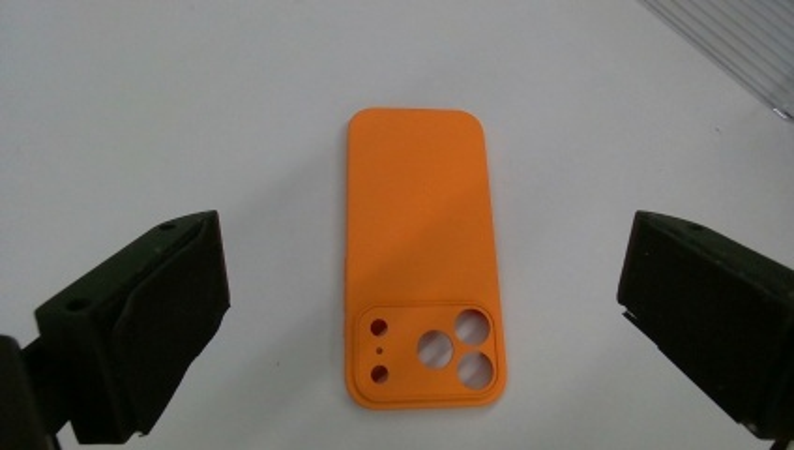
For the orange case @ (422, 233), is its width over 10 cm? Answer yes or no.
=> No.
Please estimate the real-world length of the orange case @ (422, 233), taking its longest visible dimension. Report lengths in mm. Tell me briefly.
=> The overall length of the orange case @ (422, 233) works out to 151 mm.
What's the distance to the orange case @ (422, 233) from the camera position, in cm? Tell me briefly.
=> From where the picture was taken, the orange case @ (422, 233) is about 20.4 cm away.
